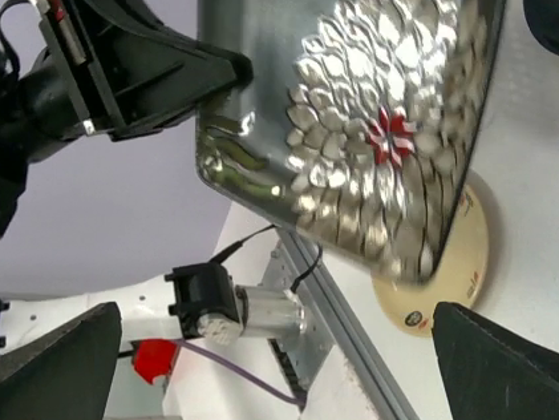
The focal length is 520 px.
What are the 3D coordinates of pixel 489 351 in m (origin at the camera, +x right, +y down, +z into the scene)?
(0.044, 0.030, 0.107)

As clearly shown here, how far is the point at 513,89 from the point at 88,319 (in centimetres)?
40.1

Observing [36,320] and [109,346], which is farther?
[36,320]

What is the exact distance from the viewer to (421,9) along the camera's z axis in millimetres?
196

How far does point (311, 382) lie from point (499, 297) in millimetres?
292

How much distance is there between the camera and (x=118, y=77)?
0.320 metres

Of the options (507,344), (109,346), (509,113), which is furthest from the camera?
(509,113)

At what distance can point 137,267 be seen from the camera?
93.9 cm

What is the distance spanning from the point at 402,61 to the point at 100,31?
19.7 centimetres

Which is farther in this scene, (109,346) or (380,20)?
(380,20)

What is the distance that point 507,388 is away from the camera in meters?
0.099

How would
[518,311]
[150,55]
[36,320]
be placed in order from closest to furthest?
[150,55]
[518,311]
[36,320]

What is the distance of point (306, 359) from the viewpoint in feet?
2.110

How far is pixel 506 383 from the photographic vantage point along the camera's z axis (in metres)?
0.099

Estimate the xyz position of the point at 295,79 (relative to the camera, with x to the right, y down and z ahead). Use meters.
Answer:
(0.008, -0.066, 0.266)

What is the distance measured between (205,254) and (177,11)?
0.433m

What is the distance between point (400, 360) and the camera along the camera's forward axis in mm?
496

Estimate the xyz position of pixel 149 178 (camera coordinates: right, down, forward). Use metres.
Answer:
(-0.211, -0.050, 0.848)

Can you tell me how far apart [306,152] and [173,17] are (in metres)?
0.539

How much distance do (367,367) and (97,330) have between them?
451 mm

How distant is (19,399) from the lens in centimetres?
9.0

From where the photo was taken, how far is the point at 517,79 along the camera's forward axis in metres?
0.422

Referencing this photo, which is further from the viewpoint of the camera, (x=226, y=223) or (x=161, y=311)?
(x=226, y=223)
